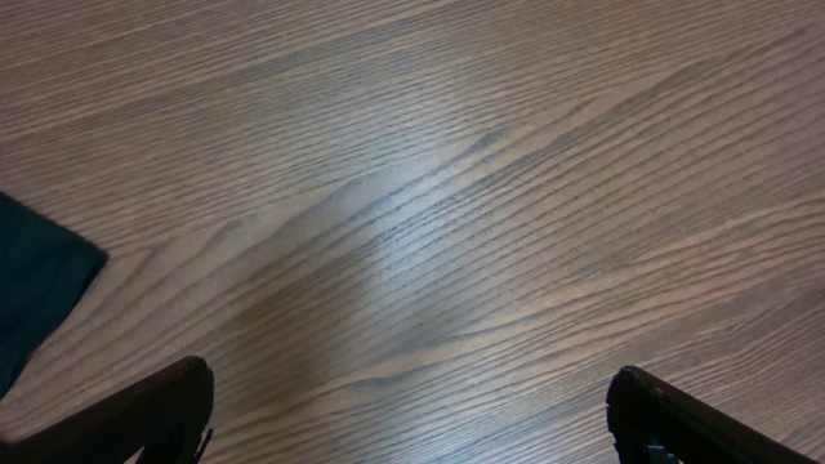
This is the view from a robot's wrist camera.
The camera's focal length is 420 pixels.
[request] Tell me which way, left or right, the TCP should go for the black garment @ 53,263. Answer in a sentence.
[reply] The answer is left.
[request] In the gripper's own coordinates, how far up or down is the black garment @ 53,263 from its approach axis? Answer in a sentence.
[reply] Move 0.054 m down.
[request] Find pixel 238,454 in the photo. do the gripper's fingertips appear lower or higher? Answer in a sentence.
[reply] The gripper's fingertips are higher in the photo.
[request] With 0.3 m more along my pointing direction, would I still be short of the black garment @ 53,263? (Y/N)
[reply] N
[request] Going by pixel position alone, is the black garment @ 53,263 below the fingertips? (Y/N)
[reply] N.
